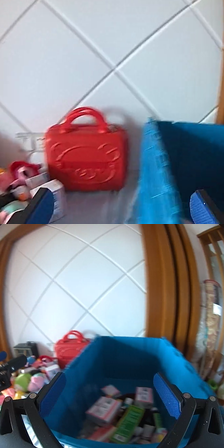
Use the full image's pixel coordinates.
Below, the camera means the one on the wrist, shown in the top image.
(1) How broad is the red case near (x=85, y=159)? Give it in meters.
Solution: 0.288 meters.
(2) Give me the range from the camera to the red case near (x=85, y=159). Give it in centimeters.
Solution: 68.1 centimeters.
